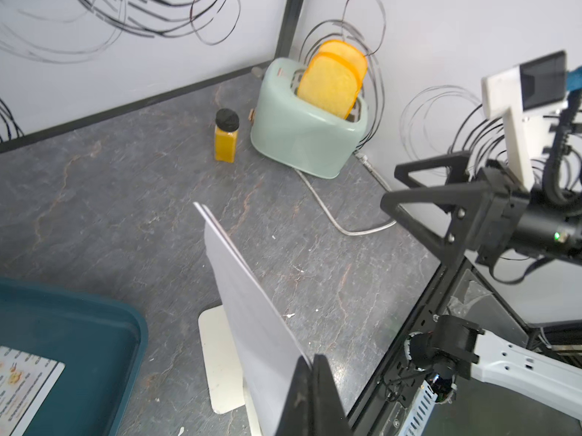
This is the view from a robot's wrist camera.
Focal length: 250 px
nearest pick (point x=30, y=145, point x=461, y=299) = Point x=30, y=145.
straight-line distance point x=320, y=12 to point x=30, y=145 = 66.6 cm.
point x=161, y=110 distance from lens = 57.8 cm.
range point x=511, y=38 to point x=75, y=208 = 79.1 cm.
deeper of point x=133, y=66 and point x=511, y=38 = Point x=133, y=66.
